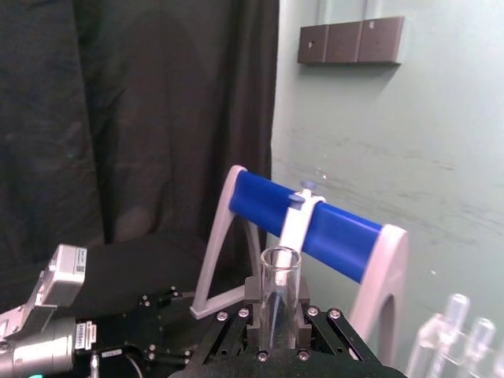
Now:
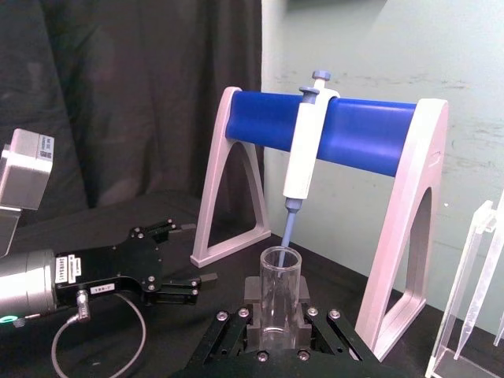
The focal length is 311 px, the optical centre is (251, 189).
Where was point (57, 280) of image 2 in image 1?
[76, 346]
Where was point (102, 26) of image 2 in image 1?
[132, 88]
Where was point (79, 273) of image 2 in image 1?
[94, 340]
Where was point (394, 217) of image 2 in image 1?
[355, 321]
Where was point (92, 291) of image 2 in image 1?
[103, 355]
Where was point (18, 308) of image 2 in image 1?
[44, 368]
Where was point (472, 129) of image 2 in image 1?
[459, 208]
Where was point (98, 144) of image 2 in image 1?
[119, 188]
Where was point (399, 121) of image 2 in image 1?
[367, 238]
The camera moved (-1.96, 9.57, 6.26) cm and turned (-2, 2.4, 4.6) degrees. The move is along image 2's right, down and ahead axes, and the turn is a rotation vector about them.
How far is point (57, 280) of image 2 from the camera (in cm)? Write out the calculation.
In image 1: (76, 346)
Lens distortion: small
Without the rotation = (76, 346) rotated by (2, -2.4, -4.6) degrees = (75, 350)
Disparity in y = 350 - 280 = 70 px
Pixels from centre = 350 - 189 = 161 px
Depth = (focal length * move down - pixels from centre * move ahead) / disparity = (311 * 9.57 - 161 * 6.26) / 70 = (2976.27 - 1007.86) / 70 = 1968.41 / 70 = 28.1 cm
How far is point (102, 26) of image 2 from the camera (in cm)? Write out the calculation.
In image 1: (132, 88)
Lens distortion: small
Without the rotation = (132, 88) rotated by (2, -2.4, -4.6) degrees = (107, 85)
Disparity in y = 85 - 26 = 59 px
Pixels from centre = 85 - 189 = -104 px
Depth = (focal length * move down - pixels from centre * move ahead) / disparity = (311 * 9.57 - (-104) * 6.26) / 59 = (2976.27 - (-651.04)) / 59 = 3627.31 / 59 = 61.5 cm
